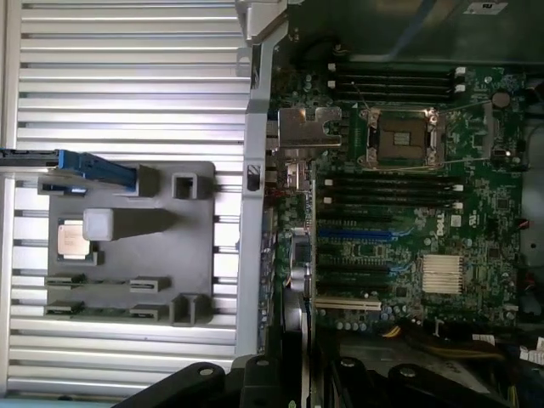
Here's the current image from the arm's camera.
In the robot's view, is the CPU socket narrower than 0.1 meters?
Answer:
yes
What displacement of the motherboard seen at (x=409, y=195), in camera-frame left/right, up/down and forward/back, would make it coincide with the CPU socket seen at (x=403, y=136)?
Answer:
left 0.006 meters, up 0.070 meters and forward 0.002 meters
